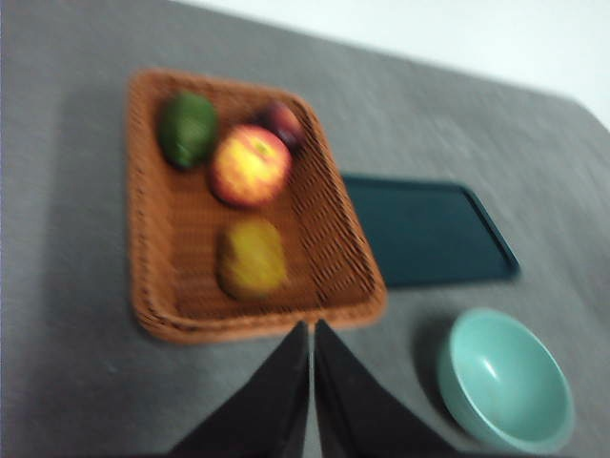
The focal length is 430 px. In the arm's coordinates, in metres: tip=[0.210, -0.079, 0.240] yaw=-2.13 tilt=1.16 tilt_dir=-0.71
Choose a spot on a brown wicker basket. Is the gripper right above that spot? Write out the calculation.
Brown wicker basket: pixel (153, 287)
Going straight down, the gripper lands: below the image
Gap right in the image ≈ -0.059 m
Gap up in the image ≈ 0.109 m
Image right, in the arm's axes = (cos(yaw), sin(yaw)) = (cos(-2.13), sin(-2.13)) = (-0.531, -0.848)
Image up, in the arm's axes = (-sin(yaw), cos(yaw)) = (0.848, -0.531)
Move = gap right × image right + gap up × image up = -0.059 × (-0.531, -0.848) + 0.109 × (0.848, -0.531) = (0.124, -0.008) m
New position = tip + move = (0.210, -0.079) + (0.124, -0.008) = (0.334, -0.087) m
Length of the move = √(0.124² + (-0.008)²) = 0.124 m
Lined up (within 0.02 m)? 0.124 ≥ 0.02, so no
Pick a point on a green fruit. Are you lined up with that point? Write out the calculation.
Green fruit: pixel (188, 129)
Going straight down, the gripper lands: below the image
Gap right in the image ≈ -0.071 m
Gap up in the image ≈ 0.280 m
Image right, in the arm's axes = (cos(yaw), sin(yaw)) = (cos(-2.13), sin(-2.13)) = (-0.531, -0.848)
Image up, in the arm's axes = (-sin(yaw), cos(yaw)) = (0.848, -0.531)
Move = gap right × image right + gap up × image up = -0.071 × (-0.531, -0.848) + 0.280 × (0.848, -0.531) = (0.275, -0.088) m
New position = tip + move = (0.210, -0.079) + (0.275, -0.088) = (0.485, -0.167) m
Length of the move = √(0.275² + (-0.088)²) = 0.289 m
Lined up (within 0.02 m)? 0.289 ≥ 0.02, so no
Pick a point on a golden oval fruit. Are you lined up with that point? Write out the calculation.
Golden oval fruit: pixel (253, 259)
Going straight down, the gripper lands: below the image
Gap right in the image ≈ 0.004 m
Gap up in the image ≈ 0.157 m
Image right, in the arm's axes = (cos(yaw), sin(yaw)) = (cos(-2.13), sin(-2.13)) = (-0.531, -0.848)
Image up, in the arm's axes = (-sin(yaw), cos(yaw)) = (0.848, -0.531)
Move = gap right × image right + gap up × image up = 0.004 × (-0.531, -0.848) + 0.157 × (0.848, -0.531) = (0.131, -0.087) m
New position = tip + move = (0.210, -0.079) + (0.131, -0.087) = (0.341, -0.166) m
Length of the move = √(0.131² + (-0.087)²) = 0.157 m
Lined up (within 0.02 m)? 0.157 ≥ 0.02, so no
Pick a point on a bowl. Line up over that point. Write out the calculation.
Bowl: pixel (505, 381)
Going straight down, the gripper lands: below the image
Gap right in the image ≈ 0.274 m
Gap up in the image ≈ 0.127 m
Image right, in the arm's axes = (cos(yaw), sin(yaw)) = (cos(-2.13), sin(-2.13)) = (-0.531, -0.848)
Image up, in the arm's axes = (-sin(yaw), cos(yaw)) = (0.848, -0.531)
Move = gap right × image right + gap up × image up = 0.274 × (-0.531, -0.848) + 0.127 × (0.848, -0.531) = (-0.038, -0.300) m
New position = tip + move = (0.210, -0.079) + (-0.038, -0.300) = (0.172, -0.379) m
Length of the move = √((-0.038)² + (-0.300)²) = 0.302 m
Already lined up (within 0.02 m)? 0.302 ≥ 0.02, so no
